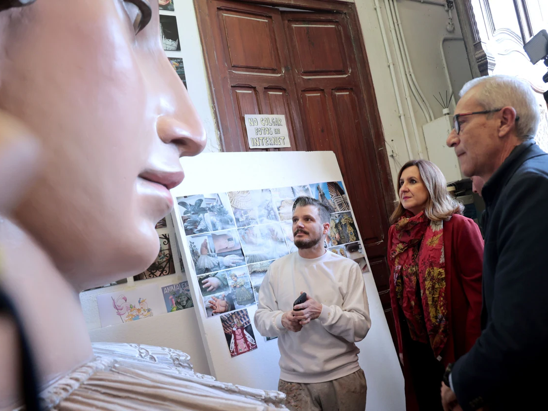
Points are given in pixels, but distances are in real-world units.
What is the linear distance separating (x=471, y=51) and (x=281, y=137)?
1.57 m

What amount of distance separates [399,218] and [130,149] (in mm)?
1936

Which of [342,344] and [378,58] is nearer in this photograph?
[342,344]

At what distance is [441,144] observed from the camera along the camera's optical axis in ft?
11.1

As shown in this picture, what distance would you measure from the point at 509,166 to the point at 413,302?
2.87ft

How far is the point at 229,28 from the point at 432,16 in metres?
2.04

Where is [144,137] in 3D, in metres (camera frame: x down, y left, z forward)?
(-0.07, 0.13, 0.41)

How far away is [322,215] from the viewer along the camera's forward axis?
2120mm

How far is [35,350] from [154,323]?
6.09ft

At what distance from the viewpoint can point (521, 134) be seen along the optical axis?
1.32 metres

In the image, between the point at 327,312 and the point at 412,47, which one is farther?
the point at 412,47

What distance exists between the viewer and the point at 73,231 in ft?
1.18

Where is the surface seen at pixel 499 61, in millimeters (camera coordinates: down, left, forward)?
(-1078, -1694, 3237)

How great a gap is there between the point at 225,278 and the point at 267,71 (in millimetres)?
1568

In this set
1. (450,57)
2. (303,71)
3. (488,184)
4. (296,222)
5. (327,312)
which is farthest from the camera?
(450,57)

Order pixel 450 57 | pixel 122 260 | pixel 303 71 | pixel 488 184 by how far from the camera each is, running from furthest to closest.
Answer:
1. pixel 450 57
2. pixel 303 71
3. pixel 488 184
4. pixel 122 260

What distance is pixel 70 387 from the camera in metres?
0.34

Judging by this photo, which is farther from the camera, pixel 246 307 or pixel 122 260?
pixel 246 307

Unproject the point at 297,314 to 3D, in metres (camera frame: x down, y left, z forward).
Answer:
(0.43, -0.09, 1.70)

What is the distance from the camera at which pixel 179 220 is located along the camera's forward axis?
6.95 feet

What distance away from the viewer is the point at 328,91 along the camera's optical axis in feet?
10.7

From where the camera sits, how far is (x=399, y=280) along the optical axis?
6.54 feet

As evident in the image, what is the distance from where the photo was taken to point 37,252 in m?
0.35
